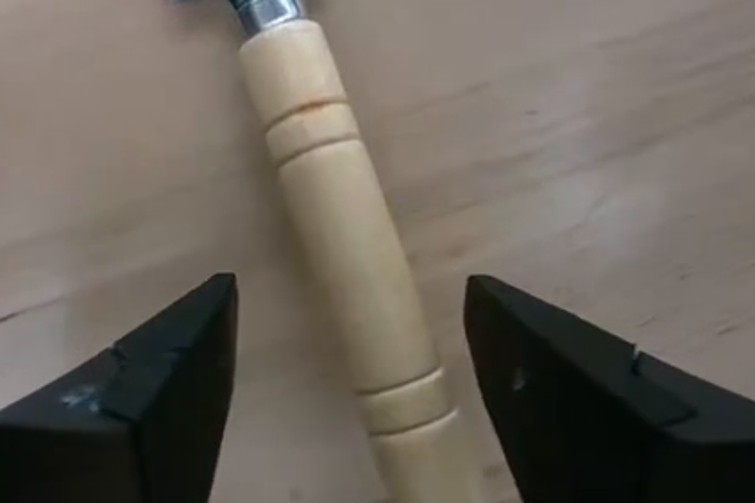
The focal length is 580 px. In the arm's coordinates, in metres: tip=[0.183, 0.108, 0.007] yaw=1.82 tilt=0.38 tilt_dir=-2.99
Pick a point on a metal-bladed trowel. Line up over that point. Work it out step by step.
Metal-bladed trowel: at (321, 185)
Where the gripper would land: (350, 308)
Gap right in the image ≈ -0.005 m
Gap up in the image ≈ 0.023 m
Image right, in the arm's axes = (cos(yaw), sin(yaw)) = (cos(1.82), sin(1.82)) = (-0.247, 0.969)
Image up, in the arm's axes = (-sin(yaw), cos(yaw)) = (-0.969, -0.247)
Move = gap right × image right + gap up × image up = -0.005 × (-0.247, 0.969) + 0.023 × (-0.969, -0.247) = (-0.021, -0.011) m
New position = tip + move = (0.183, 0.108) + (-0.021, -0.011) = (0.162, 0.097) m
Distance to move = √((-0.021)² + (-0.011)²) = 0.024 m
Already lined up (within 0.02 m)? 0.024 ≥ 0.02, so no
